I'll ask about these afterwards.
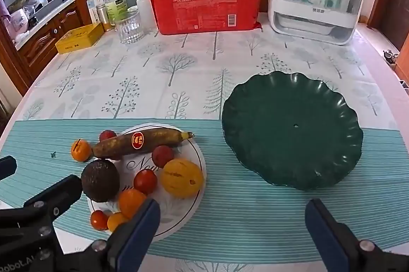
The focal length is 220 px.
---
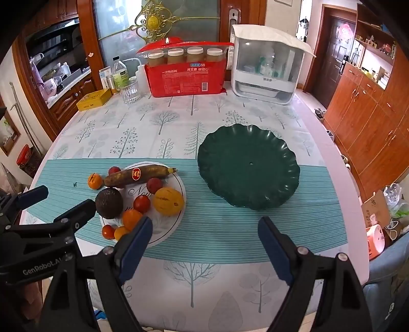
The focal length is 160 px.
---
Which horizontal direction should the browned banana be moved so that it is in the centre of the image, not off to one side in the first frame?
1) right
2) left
1
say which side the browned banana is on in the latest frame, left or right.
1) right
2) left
2
